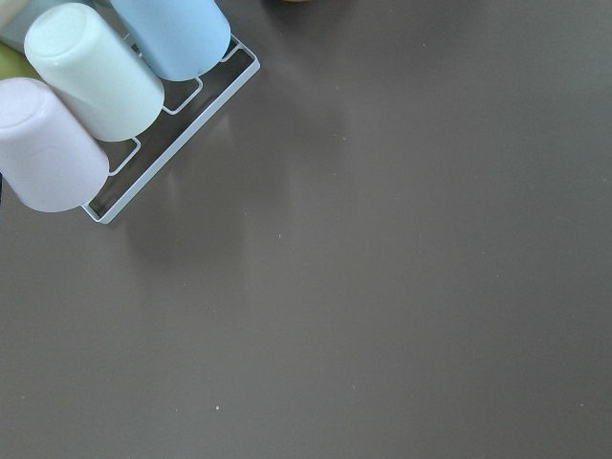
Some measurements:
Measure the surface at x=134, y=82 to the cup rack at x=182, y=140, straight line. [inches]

4.3

